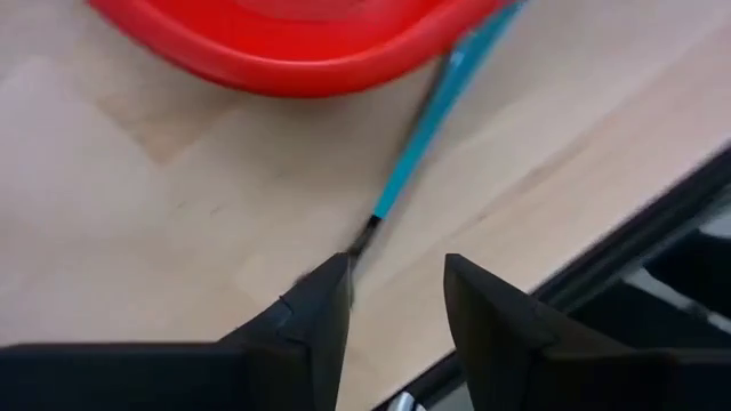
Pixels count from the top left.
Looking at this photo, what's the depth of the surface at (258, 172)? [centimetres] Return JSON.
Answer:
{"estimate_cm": 12.8}
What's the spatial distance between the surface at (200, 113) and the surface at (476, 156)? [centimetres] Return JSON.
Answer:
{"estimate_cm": 9.9}
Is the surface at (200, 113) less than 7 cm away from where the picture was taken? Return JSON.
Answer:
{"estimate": false}
